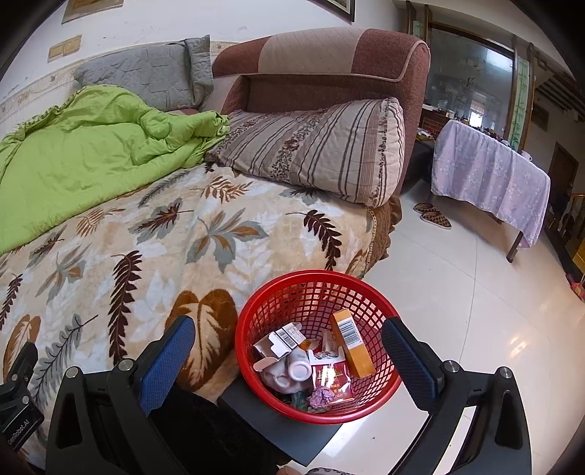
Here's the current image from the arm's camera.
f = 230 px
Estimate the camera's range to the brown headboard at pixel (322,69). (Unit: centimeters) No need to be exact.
52

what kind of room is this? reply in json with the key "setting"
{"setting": "bedroom"}

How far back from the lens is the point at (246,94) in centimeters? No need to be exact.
82

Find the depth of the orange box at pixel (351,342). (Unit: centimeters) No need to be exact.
28

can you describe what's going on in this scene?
it's a view of a bed with a leaf-patterned sheet, a striped pillow and a bright green blanket. a red basket holding a few small items sits in front, with black gripper parts showing along the bottom. off to the right there's a pale tiled floor and a table covered with a light cloth.

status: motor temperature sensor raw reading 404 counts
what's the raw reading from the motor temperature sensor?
the motor temperature sensor's raw reading is 404 counts.

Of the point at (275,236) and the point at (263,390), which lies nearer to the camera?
point at (263,390)

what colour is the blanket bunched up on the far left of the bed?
it's bright lime green.

